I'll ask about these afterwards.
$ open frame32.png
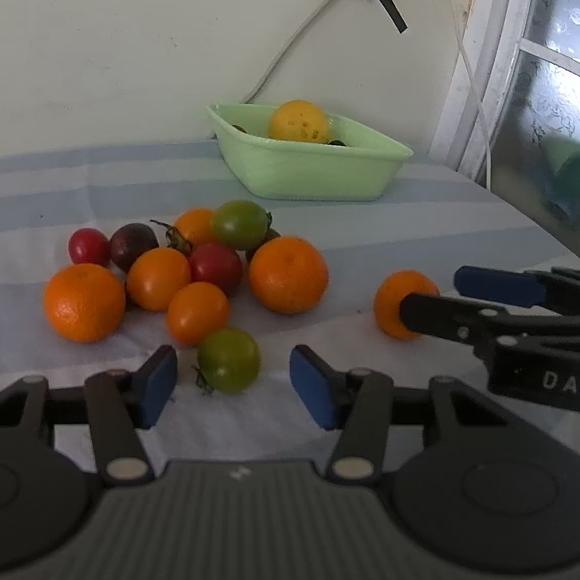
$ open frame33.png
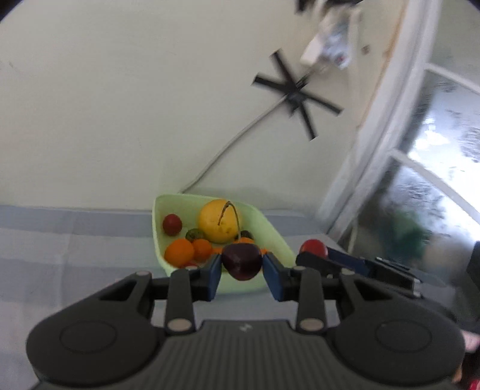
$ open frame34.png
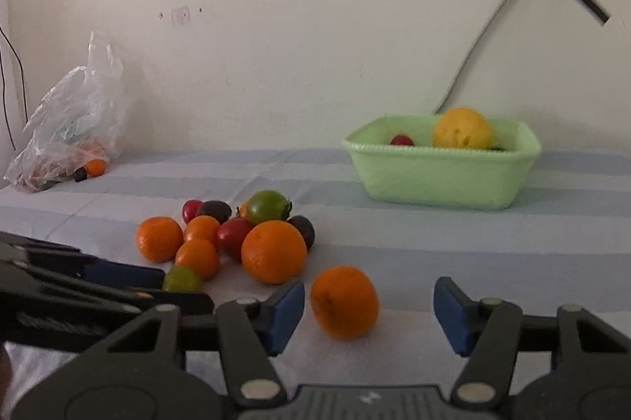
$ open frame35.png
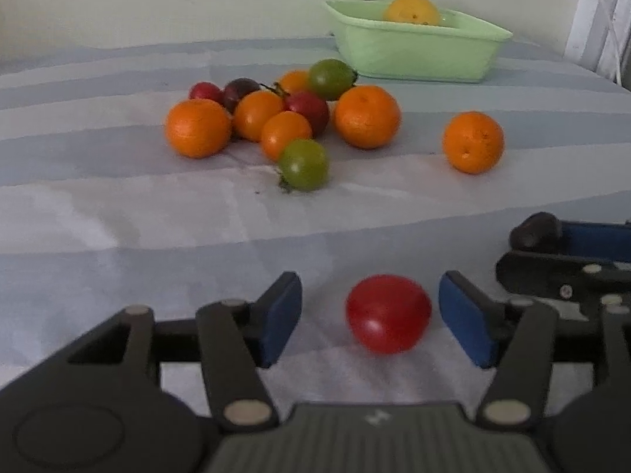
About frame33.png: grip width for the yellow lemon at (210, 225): 0.056m.
